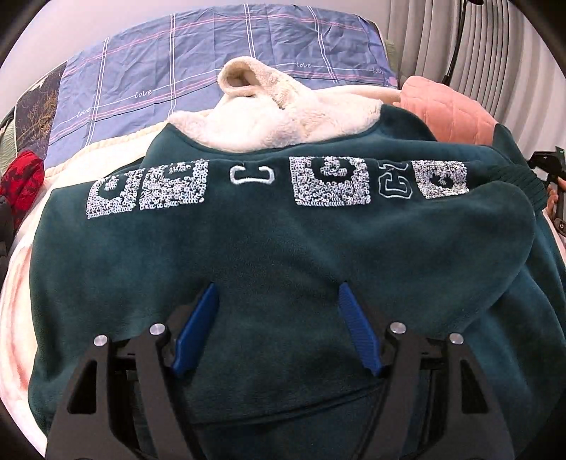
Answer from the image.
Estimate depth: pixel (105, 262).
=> It's about 10.0 centimeters away.
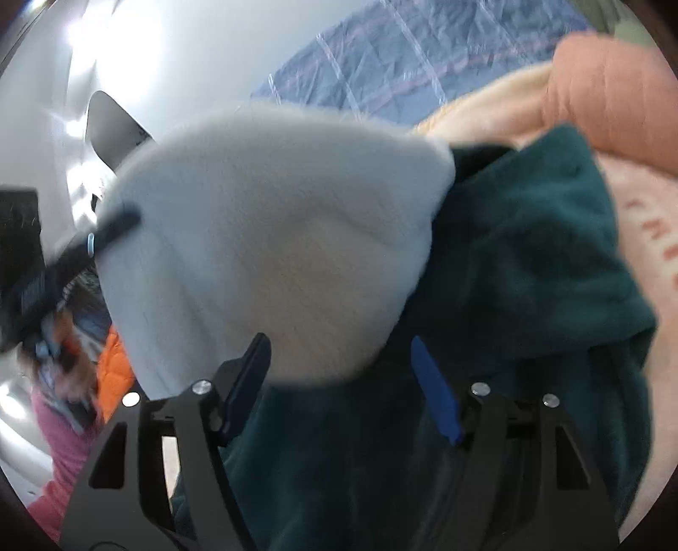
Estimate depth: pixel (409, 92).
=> It's about 67.9 centimeters away.
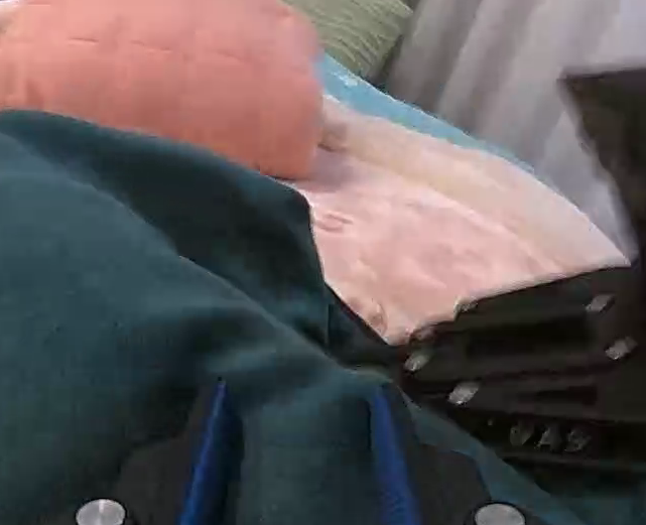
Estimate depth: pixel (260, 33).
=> It's about 47.5 centimeters away.
